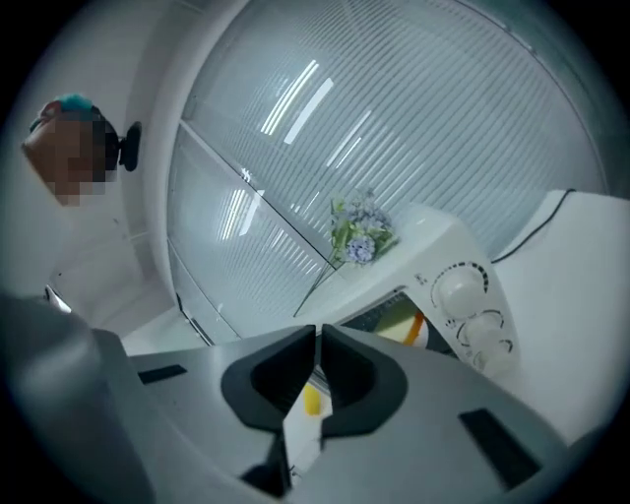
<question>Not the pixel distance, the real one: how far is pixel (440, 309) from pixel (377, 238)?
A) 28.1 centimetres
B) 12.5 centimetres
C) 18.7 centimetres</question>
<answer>B)</answer>
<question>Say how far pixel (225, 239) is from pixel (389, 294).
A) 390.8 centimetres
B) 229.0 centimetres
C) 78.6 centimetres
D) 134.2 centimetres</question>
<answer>C)</answer>
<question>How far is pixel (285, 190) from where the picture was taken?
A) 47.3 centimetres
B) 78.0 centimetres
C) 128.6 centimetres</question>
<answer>A)</answer>
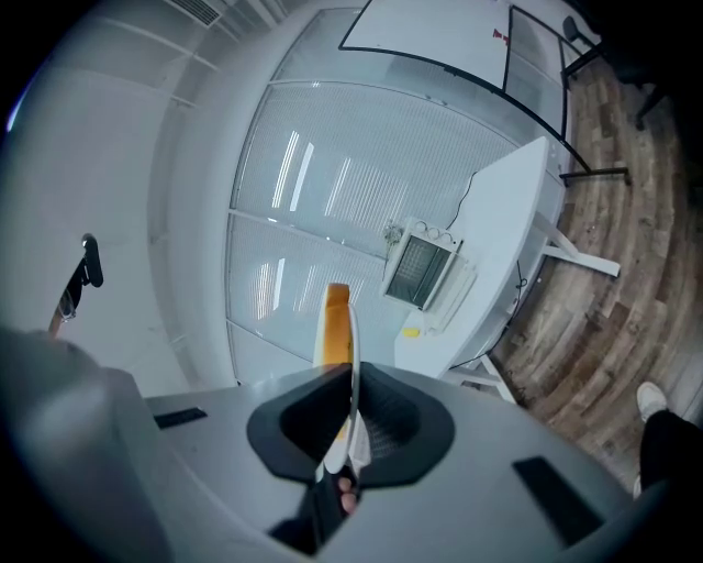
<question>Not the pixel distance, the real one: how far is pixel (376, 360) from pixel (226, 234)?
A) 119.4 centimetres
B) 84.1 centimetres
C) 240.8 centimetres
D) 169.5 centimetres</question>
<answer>D)</answer>
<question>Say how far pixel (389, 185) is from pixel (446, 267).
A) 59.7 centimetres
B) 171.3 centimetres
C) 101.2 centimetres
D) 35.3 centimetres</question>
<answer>A)</answer>
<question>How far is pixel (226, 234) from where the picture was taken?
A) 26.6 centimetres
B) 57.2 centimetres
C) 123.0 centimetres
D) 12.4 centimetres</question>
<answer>C)</answer>
